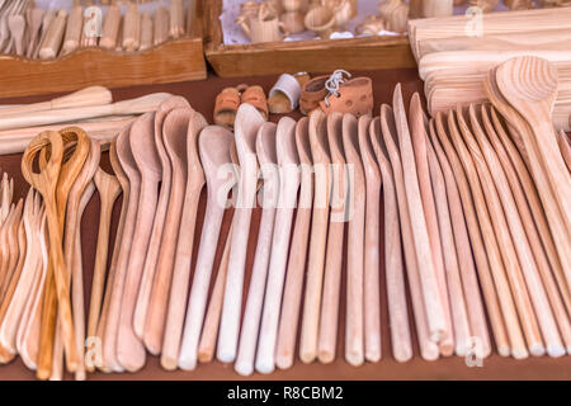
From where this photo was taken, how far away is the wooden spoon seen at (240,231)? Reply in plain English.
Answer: The wooden spoon seen at (240,231) sits about 38.0 in away.
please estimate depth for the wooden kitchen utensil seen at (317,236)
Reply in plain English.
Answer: The camera is 37.3 in from the wooden kitchen utensil seen at (317,236).
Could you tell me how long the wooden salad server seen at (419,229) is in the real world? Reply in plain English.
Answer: I make the wooden salad server seen at (419,229) about 10.5 in.
